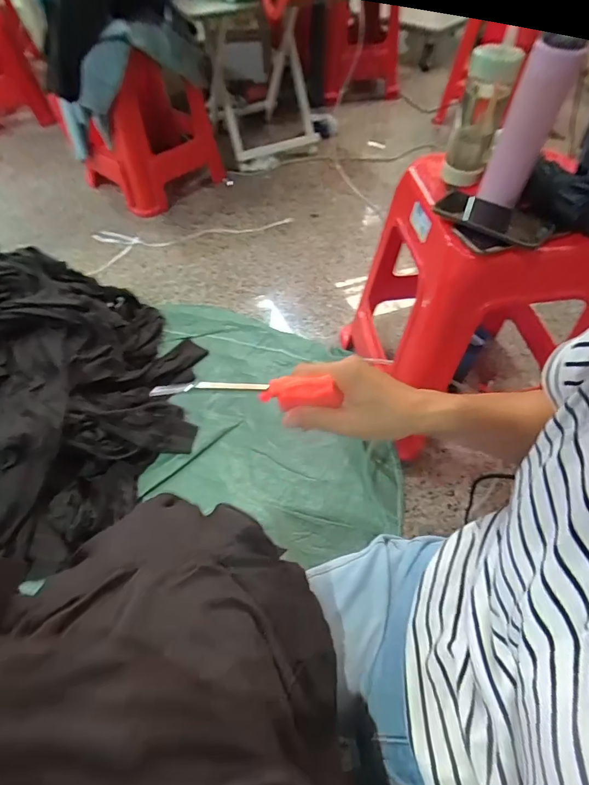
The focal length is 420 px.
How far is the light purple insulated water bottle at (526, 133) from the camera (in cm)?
57.5
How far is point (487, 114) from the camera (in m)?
0.60
